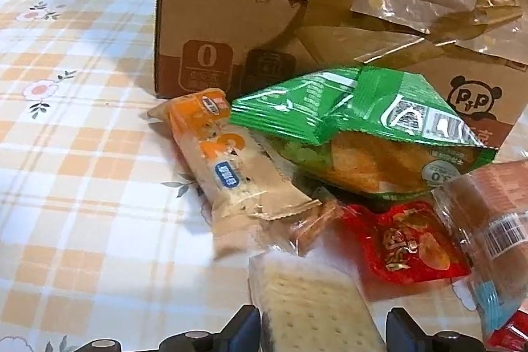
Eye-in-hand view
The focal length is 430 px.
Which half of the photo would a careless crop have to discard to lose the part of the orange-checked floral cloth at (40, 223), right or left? left
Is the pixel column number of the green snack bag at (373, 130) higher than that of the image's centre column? yes
